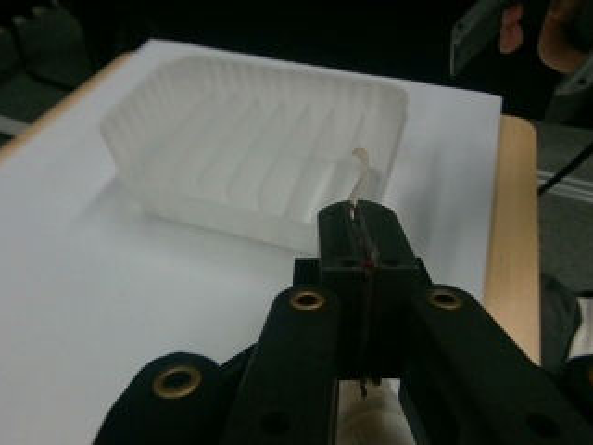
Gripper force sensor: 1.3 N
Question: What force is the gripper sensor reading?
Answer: 1.3 N

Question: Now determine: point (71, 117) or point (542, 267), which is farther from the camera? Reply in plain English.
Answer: Point (542, 267) is farther.

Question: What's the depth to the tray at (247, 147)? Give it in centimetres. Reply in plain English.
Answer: Close to 34.2 centimetres.

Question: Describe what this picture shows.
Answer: A closed black gripper holds a small, pale, curved piece in front of a translucent ridged tray, which sits on a white surface over a wooden tabletop.

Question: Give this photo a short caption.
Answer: Black gripper beside a translucent tray

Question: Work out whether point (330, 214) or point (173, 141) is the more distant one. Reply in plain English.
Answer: That would be point (173, 141).

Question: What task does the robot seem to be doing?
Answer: Handling a thin, pale item near a tray

